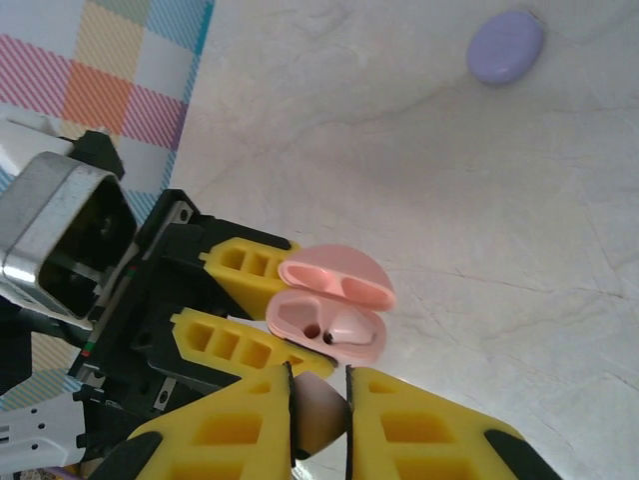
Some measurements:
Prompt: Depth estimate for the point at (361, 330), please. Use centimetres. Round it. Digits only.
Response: 15

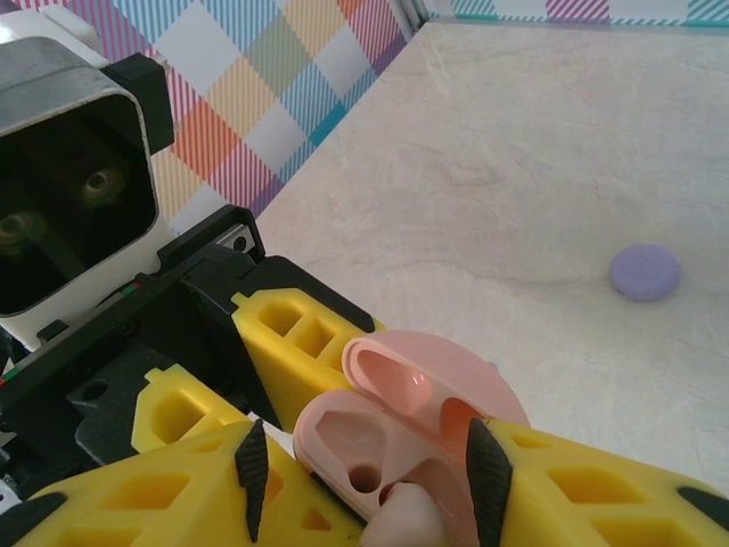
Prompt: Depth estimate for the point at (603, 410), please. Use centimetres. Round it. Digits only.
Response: 35

